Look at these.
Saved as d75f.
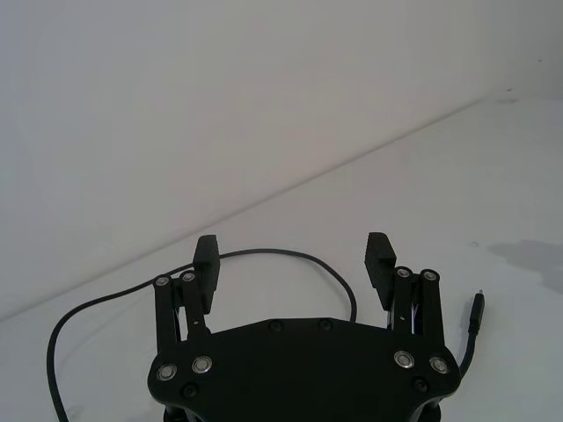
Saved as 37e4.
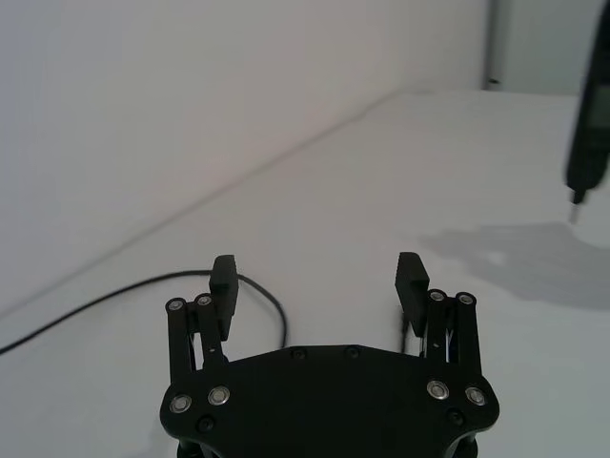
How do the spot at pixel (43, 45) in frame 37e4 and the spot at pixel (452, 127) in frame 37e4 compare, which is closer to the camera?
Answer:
the spot at pixel (43, 45) in frame 37e4
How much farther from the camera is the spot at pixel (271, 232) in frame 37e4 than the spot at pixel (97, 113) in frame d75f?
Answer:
7.4 centimeters
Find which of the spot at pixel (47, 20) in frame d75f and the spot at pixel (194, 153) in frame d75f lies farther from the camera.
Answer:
the spot at pixel (194, 153) in frame d75f
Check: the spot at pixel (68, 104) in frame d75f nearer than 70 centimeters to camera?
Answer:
yep
